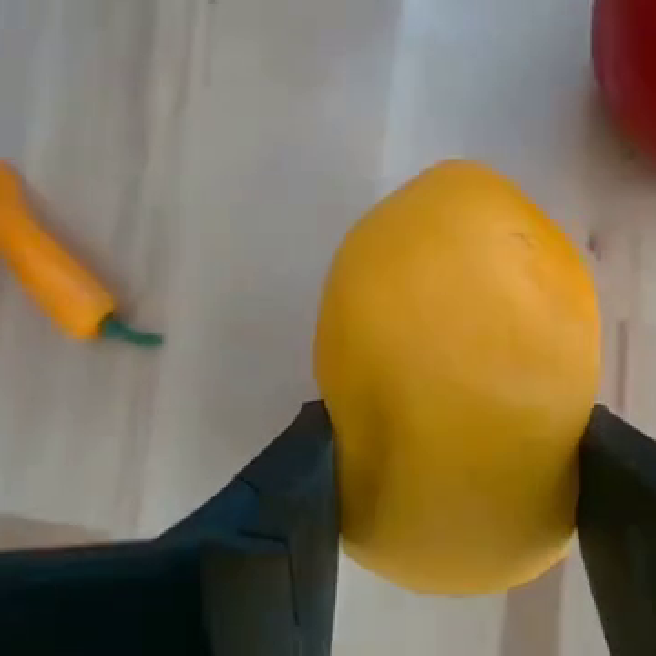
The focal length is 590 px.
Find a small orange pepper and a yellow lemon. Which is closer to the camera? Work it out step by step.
Small orange pepper: at (51, 256), depth ≈ 13.7 cm
Yellow lemon: at (458, 365), depth ≈ 8.7 cm
Depths: 8.7 < 13.7
Answer: yellow lemon
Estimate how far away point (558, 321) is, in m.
0.090
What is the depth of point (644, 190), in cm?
13.9
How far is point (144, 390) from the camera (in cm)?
14.4
